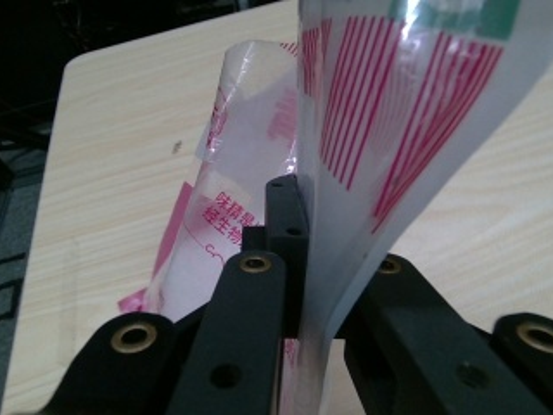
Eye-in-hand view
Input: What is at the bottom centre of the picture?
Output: It is a black robotic gripper with jointed fingers.
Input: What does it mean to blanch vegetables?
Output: Boil briefly, then chill in ice water
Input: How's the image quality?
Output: Slightly soft and grainy
Input: How far does the camera sit from the spot at pixel [391, 130]? (Unit: millimeters)
Output: 62
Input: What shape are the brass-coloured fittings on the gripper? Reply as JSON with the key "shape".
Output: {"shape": "round"}
